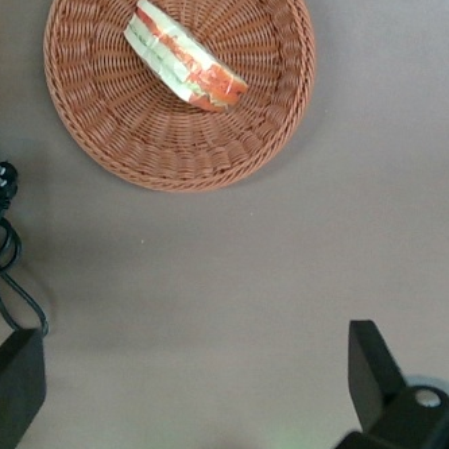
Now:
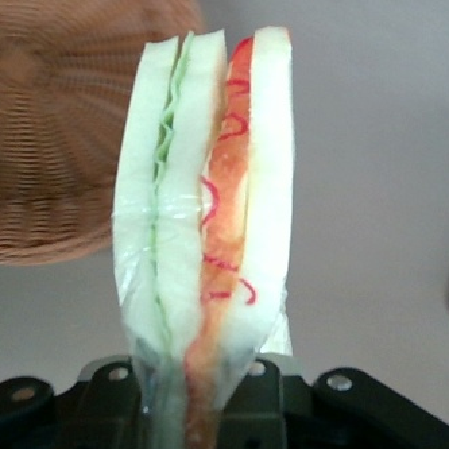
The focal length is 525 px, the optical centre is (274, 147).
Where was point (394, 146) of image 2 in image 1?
[440, 51]
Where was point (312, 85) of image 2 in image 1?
[375, 24]
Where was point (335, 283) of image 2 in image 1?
[424, 160]
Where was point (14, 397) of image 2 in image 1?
on the gripper
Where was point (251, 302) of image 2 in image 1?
moved
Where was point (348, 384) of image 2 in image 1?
on the gripper
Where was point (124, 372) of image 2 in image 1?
on the gripper
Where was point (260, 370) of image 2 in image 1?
on the gripper
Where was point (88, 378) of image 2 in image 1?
on the gripper
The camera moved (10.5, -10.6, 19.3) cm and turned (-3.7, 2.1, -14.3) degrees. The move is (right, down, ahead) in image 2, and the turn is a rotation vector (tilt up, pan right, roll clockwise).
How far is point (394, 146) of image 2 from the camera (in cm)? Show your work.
In image 1: (440, 51)
Lens distortion: small
Without the rotation = (440, 51) rotated by (3.7, -2.1, 14.3) degrees = (444, 59)
Shift in y = 59 - 146 = -87 px
Pixels from centre = 59 - 147 = -88 px
Depth = (focal length * move down - pixels from centre * move ahead) / shift = (525 * (-10.6) - (-88) * 19.3) / (-87) = (-5565 - (-1698.4)) / (-87) = -3866.6 / (-87) = 44.4 cm
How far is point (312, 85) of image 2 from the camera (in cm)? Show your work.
In image 1: (375, 24)
Lens distortion: small
Without the rotation = (375, 24) rotated by (3.7, -2.1, 14.3) degrees = (388, 16)
Shift in x = 388 - 312 = 76 px
Pixels from centre = 388 - 274 = 114 px
Depth = (focal length * move right - pixels from centre * move ahead) / shift = (525 * 10.5 - 114 * 19.3) / 76 = (5512.5 - 2200.2) / 76 = 3312.3 / 76 = 43.6 cm
